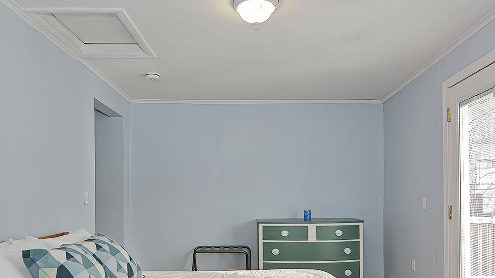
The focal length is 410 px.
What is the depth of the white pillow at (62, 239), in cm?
278.5
